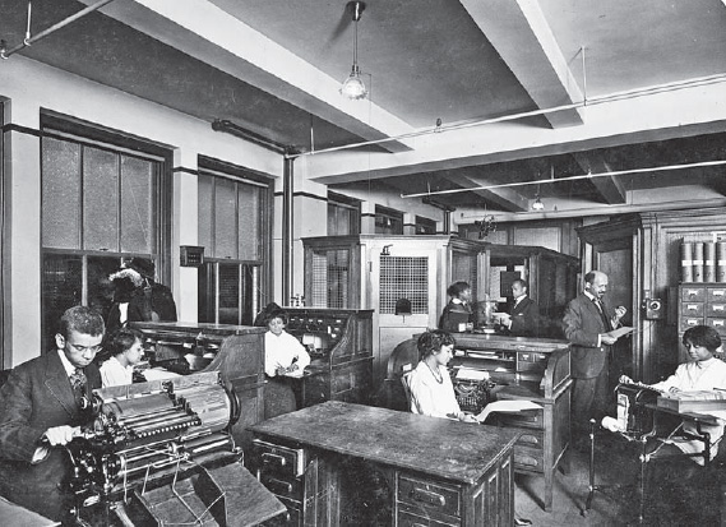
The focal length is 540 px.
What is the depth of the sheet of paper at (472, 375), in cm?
473.8
